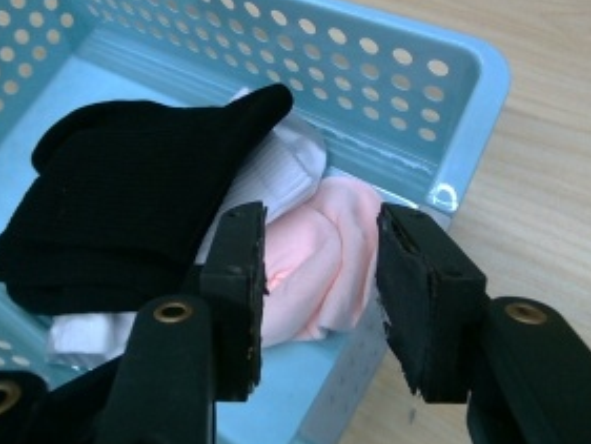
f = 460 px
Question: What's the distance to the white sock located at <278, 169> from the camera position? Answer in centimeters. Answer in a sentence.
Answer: The white sock located at <278, 169> sits 22.0 cm from the camera.

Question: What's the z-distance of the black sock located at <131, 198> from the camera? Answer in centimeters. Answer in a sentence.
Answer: The black sock located at <131, 198> has a depth from the camera of 22.6 cm.

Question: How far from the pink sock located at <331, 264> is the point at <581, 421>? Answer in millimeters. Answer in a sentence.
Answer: Taking depth into account, the point at <581, 421> and the pink sock located at <331, 264> are 158 mm apart.

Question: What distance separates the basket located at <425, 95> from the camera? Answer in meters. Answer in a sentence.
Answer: The camera is separated from the basket located at <425, 95> by 0.194 m.

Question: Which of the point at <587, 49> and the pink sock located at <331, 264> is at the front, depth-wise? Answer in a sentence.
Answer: Between the point at <587, 49> and the pink sock located at <331, 264>, the one that comes first in depth is the pink sock located at <331, 264>.

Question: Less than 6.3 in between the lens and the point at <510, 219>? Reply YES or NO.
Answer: NO

